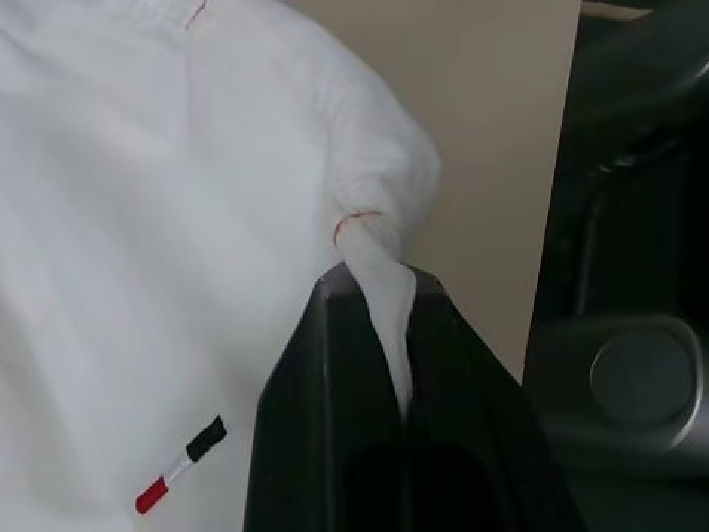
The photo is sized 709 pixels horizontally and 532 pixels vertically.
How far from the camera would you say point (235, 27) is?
0.397ft

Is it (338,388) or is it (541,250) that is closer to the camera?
(338,388)

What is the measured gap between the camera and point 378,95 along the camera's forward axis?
0.324ft

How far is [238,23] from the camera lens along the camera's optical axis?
0.12m

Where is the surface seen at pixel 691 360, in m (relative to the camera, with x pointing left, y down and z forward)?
(-0.175, 0.049, 0.317)

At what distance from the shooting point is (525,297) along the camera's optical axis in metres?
0.20

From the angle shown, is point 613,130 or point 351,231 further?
point 613,130

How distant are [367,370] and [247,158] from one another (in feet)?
0.23

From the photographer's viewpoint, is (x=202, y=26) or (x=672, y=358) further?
(x=672, y=358)

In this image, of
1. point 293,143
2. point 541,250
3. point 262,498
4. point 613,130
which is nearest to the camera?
point 262,498

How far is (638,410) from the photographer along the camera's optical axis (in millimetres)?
333

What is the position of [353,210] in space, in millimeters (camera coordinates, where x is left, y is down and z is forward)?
(0, -8, 84)

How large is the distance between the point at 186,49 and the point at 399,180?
7.7cm

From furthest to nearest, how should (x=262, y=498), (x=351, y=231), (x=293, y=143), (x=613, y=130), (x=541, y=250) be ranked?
(x=613, y=130)
(x=541, y=250)
(x=293, y=143)
(x=351, y=231)
(x=262, y=498)

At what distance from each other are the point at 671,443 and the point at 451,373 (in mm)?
312

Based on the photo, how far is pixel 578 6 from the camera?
24.7 cm

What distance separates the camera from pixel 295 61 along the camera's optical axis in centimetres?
11.0

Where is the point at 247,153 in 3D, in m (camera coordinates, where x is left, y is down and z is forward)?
(0.023, -0.024, 0.122)

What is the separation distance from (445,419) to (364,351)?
12 mm

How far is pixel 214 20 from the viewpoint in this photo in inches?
4.98

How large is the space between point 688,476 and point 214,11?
0.38 m

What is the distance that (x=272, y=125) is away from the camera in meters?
0.12

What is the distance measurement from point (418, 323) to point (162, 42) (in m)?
0.11
